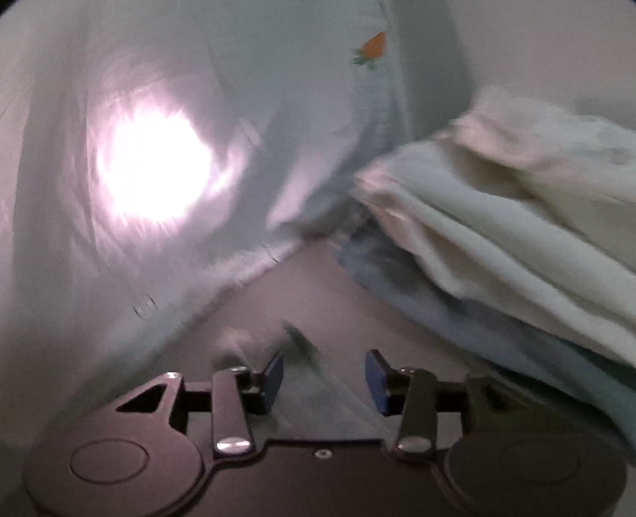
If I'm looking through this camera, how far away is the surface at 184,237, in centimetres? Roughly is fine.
about 34 cm
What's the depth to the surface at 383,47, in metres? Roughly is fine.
about 0.31 m
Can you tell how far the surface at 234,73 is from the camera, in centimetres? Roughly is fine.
about 28 cm
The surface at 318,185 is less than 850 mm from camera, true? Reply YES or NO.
YES
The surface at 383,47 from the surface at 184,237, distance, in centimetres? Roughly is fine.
about 33 cm
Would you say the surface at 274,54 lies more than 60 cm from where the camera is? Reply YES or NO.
NO
